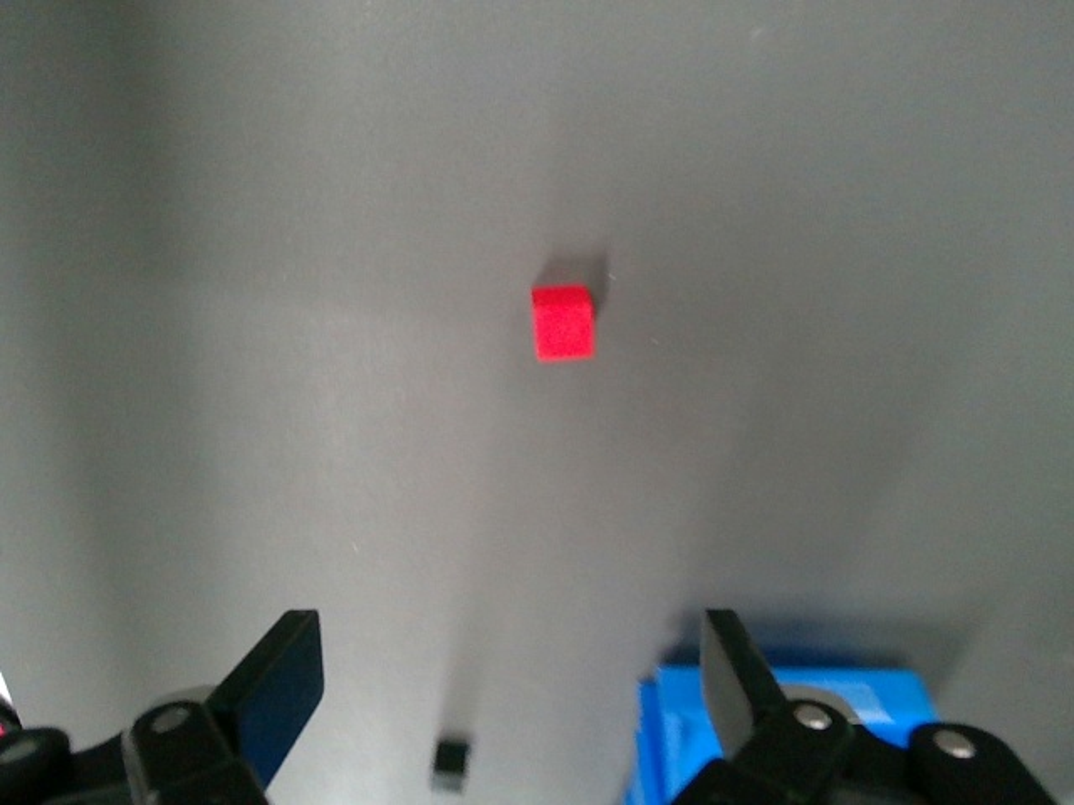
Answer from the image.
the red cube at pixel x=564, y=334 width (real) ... 3.5 centimetres
